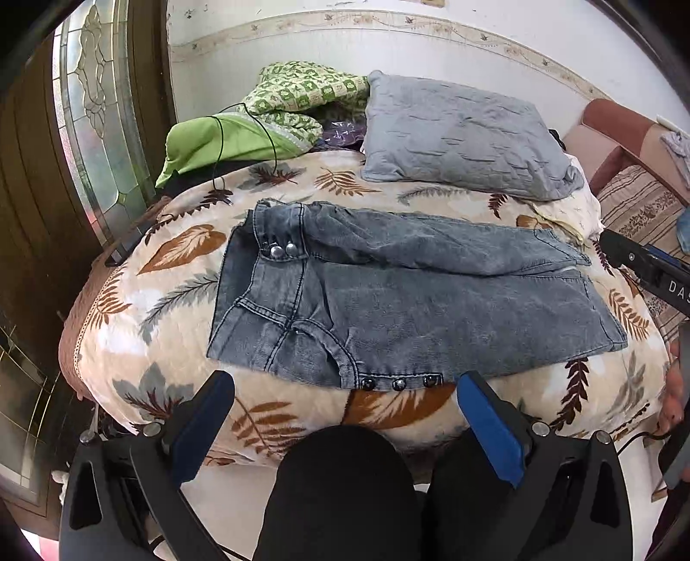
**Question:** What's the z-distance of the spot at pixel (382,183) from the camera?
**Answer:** About 0.598 metres.

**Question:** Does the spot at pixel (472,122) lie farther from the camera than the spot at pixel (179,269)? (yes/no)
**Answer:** Yes.

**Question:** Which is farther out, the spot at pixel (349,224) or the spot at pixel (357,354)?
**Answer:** The spot at pixel (349,224).

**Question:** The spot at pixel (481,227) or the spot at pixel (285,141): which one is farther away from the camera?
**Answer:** The spot at pixel (285,141).

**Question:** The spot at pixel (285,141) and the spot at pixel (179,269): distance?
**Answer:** About 0.432 metres.

